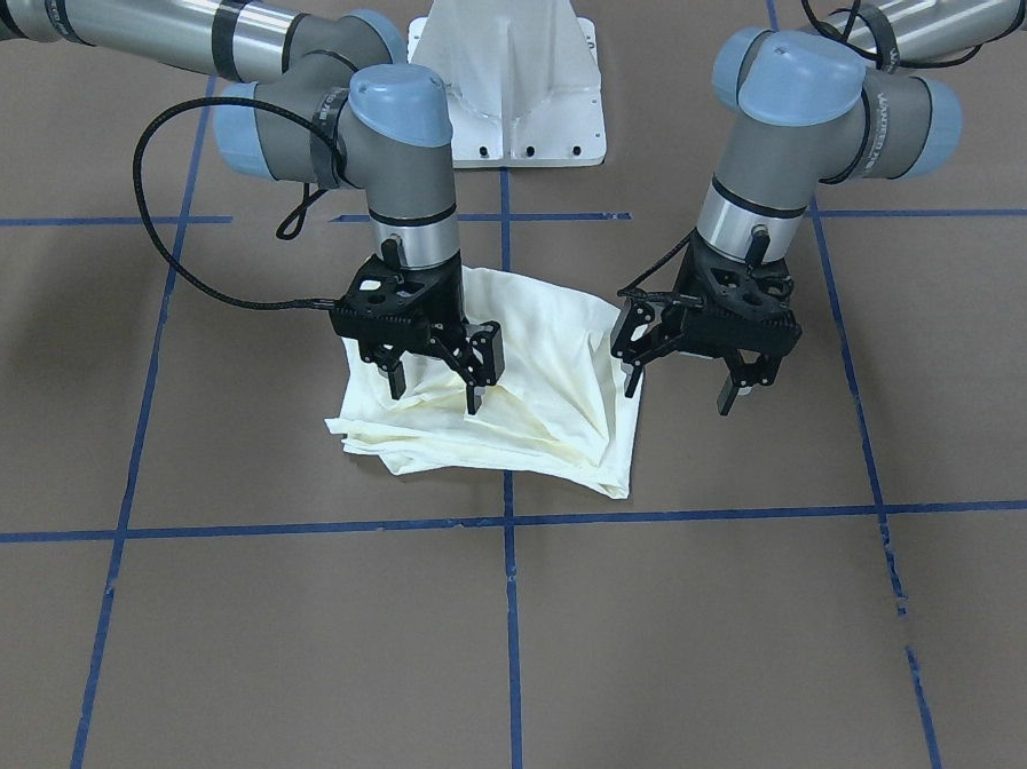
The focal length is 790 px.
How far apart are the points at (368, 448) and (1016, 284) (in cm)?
81.6
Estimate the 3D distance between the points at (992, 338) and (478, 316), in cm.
62.1
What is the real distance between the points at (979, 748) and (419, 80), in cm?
78.3
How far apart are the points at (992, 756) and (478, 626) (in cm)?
50.9
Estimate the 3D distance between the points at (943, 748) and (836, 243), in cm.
59.7
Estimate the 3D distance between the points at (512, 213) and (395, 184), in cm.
37.9
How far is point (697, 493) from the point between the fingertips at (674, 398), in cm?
15.3
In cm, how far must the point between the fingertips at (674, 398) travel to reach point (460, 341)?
21.1
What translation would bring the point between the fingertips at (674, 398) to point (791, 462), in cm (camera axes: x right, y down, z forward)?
14.9, 6.8, 13.5
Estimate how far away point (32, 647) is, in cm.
75.9
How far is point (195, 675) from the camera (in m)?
0.753
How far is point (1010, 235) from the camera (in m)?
1.022
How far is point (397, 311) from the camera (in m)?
0.650
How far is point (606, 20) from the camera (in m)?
1.144
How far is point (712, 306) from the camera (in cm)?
57.2
